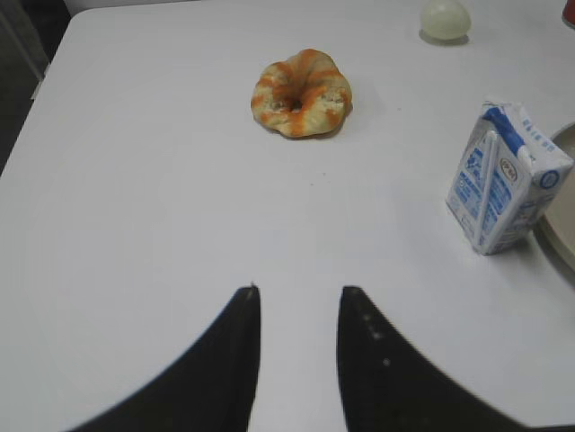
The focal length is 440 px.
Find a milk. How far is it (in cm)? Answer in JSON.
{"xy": [505, 177], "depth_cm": 29.3}
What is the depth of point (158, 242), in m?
0.367
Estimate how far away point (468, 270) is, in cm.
34.6
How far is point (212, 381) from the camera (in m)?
0.074
